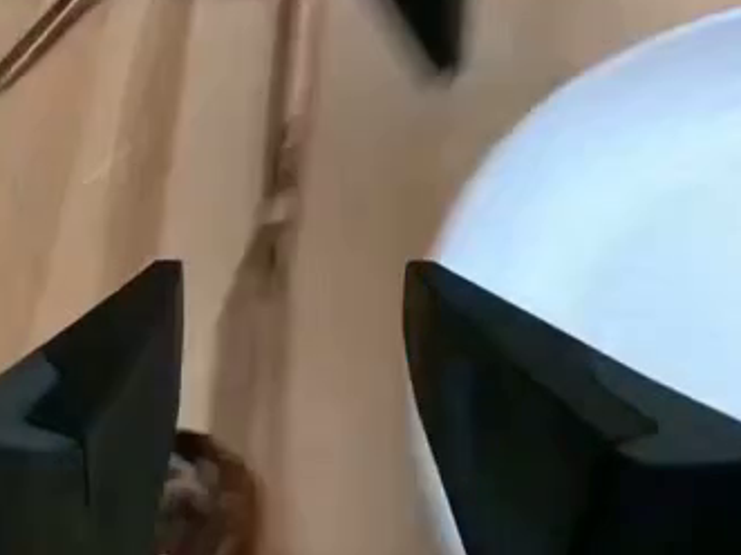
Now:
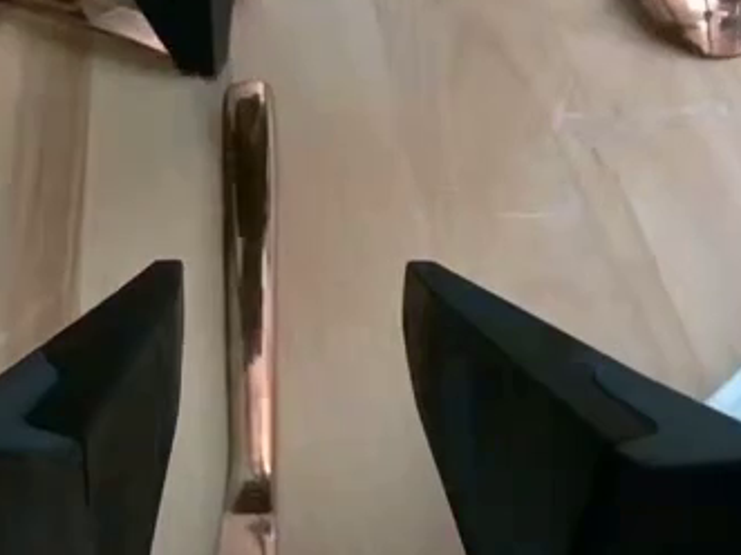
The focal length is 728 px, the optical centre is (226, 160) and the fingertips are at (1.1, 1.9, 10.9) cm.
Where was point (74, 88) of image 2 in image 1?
[184, 4]
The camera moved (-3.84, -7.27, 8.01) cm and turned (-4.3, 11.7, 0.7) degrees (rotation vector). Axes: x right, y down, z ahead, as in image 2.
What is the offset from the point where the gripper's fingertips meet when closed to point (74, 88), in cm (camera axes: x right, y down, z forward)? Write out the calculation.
Match in image 1: (184, 4)
Lens distortion: small
With the camera's turn undone = (184, 4) rotated by (4.3, -11.7, -0.7) degrees = (26, -59)
Parallax in y = -59 - 88 = -147 px
Pixels from centre = -59 - 160 = -219 px
Depth = (focal length · move down - pixels from centre · move ahead) / parallax = (728 · (-7.27) - (-219) · 8.01) / (-147) = (-5292.56 - (-1754.19)) / (-147) = -3538.37 / (-147) = 24.1 cm
Right of the camera = (x - centre x) · depth / focal length = (74 - 226) · 24.1 / 728 = -5.0 cm
Down from the camera = (y - centre y) · depth / focal length = (88 - 160) · 24.1 / 728 = -2.4 cm
From the fingertips = (right, down, depth) - fingertips = (-5.0, -2.4, 24.1) - (1.1, 1.9, 10.9) = (-6.1, -4.3, 13.2) cm
Between the fingers? no
